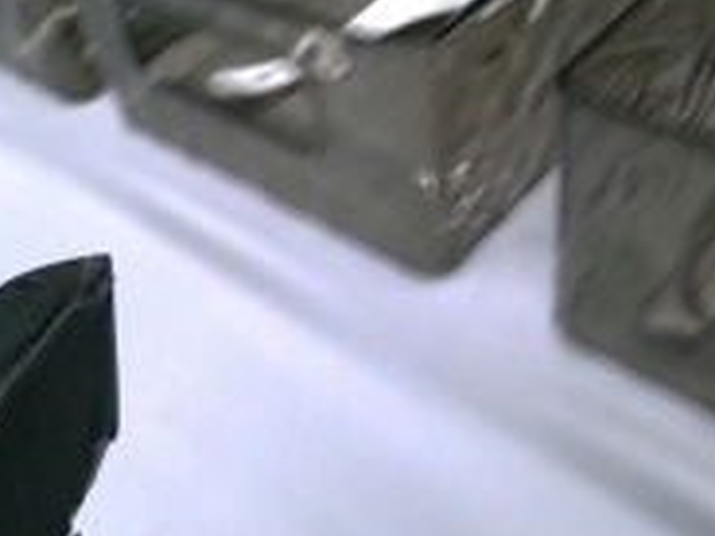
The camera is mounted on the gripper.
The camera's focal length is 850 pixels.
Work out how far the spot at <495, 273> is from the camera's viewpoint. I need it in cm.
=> Roughly 23.5 cm from the viewpoint.
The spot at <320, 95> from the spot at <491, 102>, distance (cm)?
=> Best guess: 4.4 cm.
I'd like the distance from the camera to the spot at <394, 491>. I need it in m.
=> The spot at <394, 491> sits about 0.195 m away.
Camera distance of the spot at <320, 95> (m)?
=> Looks like 0.212 m.
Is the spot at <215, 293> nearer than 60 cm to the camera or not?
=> yep
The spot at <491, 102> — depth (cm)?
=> Maybe 21.6 cm.
